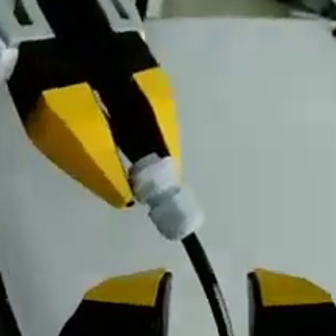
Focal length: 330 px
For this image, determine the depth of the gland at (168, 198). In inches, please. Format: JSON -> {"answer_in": 4.9}
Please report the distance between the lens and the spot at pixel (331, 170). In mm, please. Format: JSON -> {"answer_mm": 445}
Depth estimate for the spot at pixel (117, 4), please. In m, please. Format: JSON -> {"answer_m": 0.151}
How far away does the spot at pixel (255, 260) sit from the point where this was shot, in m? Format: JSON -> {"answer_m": 0.332}
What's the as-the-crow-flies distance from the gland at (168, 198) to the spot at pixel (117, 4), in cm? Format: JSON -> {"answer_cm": 10.1}
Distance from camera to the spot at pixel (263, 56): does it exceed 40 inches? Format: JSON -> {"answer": false}
